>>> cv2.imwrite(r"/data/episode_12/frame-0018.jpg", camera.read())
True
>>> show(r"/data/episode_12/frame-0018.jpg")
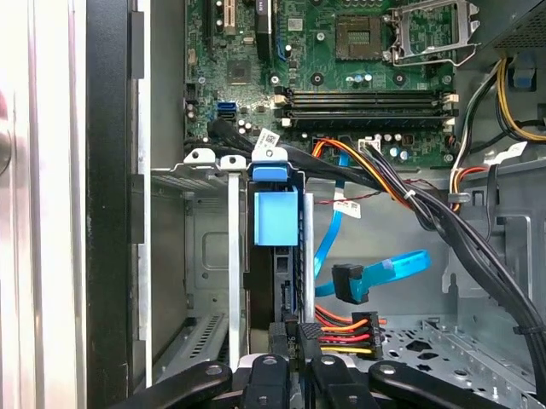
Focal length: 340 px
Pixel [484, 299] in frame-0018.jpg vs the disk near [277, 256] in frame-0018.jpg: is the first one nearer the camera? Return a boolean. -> false
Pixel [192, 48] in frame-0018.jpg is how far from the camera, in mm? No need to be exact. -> approx. 305 mm
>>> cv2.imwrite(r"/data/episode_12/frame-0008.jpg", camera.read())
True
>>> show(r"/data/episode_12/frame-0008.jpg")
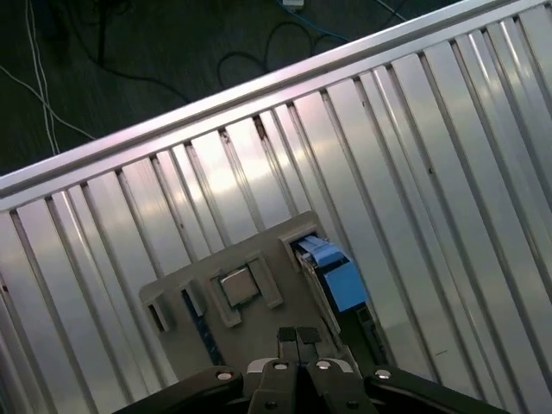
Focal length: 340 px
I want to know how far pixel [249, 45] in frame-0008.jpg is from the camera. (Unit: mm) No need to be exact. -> approx. 1208 mm
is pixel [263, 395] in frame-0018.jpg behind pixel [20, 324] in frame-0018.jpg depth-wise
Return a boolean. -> false
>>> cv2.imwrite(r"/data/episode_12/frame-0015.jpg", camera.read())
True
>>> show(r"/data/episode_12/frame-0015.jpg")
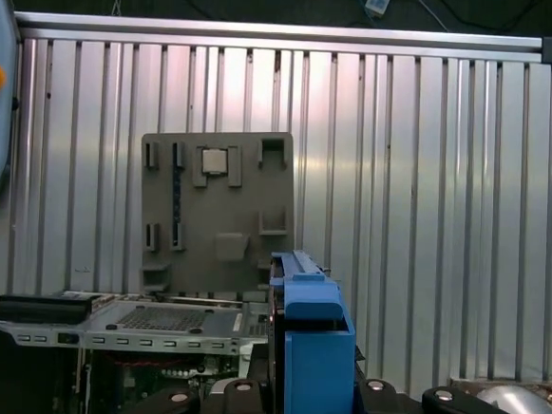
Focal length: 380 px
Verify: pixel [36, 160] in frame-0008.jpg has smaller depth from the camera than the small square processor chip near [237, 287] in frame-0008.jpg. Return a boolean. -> false
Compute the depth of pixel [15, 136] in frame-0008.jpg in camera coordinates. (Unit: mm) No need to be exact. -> approx. 1185 mm
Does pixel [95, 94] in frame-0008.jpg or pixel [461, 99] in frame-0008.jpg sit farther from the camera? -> pixel [95, 94] in frame-0008.jpg
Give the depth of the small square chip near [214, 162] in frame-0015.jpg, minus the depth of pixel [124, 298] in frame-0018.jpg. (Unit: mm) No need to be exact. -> 362 mm
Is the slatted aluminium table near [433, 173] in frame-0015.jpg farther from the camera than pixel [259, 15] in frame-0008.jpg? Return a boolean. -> false
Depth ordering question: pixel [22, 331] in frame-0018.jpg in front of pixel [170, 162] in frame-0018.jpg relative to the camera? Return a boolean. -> false
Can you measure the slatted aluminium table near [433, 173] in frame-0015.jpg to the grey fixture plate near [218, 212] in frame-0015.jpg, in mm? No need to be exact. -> approx. 308 mm
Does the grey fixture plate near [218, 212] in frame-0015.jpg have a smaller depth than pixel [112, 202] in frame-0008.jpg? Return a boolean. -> false
